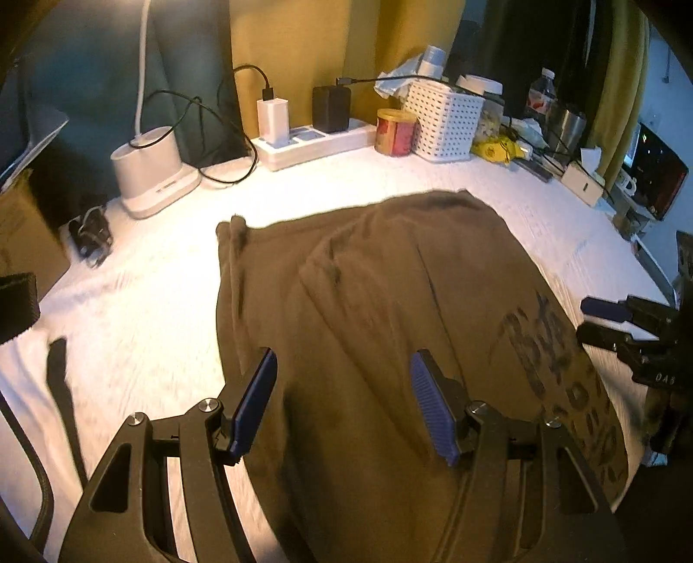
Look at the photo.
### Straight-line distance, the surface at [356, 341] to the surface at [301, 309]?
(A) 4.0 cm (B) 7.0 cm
A

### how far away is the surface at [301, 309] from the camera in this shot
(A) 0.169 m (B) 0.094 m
A

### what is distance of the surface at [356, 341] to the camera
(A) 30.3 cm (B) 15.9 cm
B

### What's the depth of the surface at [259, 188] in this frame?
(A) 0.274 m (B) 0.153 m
A

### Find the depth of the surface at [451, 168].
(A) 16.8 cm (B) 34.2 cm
B

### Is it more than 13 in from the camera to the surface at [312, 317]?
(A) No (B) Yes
A

